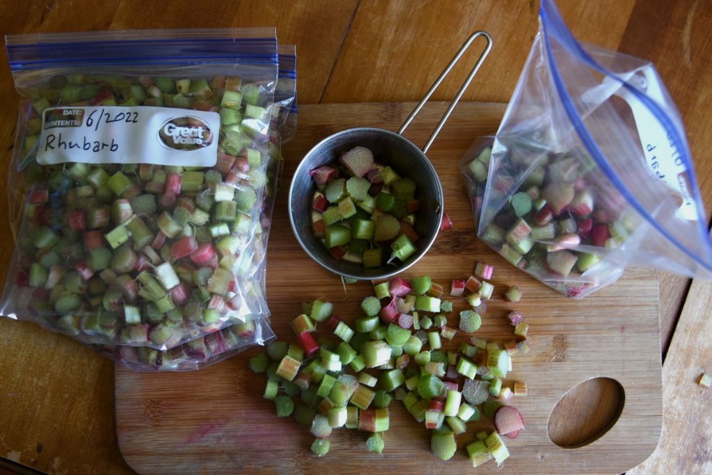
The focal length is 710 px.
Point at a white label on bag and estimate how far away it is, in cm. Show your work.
Position in the image: (128, 135)
Edges: (39, 135), (216, 137)
Size in the image = √((216 − 39)² + (137 − 135)²) = 177 px
Actual size ≈ 10.5 cm
Distance = focal length × actual size / size in the image = 710 × 10.5 / 177 = 42.1 cm
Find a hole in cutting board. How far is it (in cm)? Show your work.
Position in the image: (586, 412)
Edges: (551, 441), (620, 384)
Size in the image = √((620 − 551)² + (441 − 384)²) = 89 px
Actual size ≈ 6.1 cm
Distance = focal length × actual size / size in the image = 710 × 6.1 / 89 = 48.7 cm
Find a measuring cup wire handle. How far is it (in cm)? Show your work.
Position in the image: (459, 91)
Edges: (422, 149), (487, 33)
Size in the image = √((487 − 422)² + (149 − 33)²) = 133 px
Actual size ≈ 8.5 cm
Distance = focal length × actual size / size in the image = 710 × 8.5 / 133 = 45.4 cm
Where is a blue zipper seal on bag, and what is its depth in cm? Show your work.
Position in the image: (137, 51)
Edges: (8, 51), (275, 49)
Size in the image = √((275 − 8)² + (51 − 49)²) = 267 px
Actual size ≈ 17.0 cm
Distance = focal length × actual size / size in the image = 710 × 17.0 / 267 = 45.2 cm
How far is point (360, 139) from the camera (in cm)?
46.2
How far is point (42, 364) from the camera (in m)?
0.47
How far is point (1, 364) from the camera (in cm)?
47.3
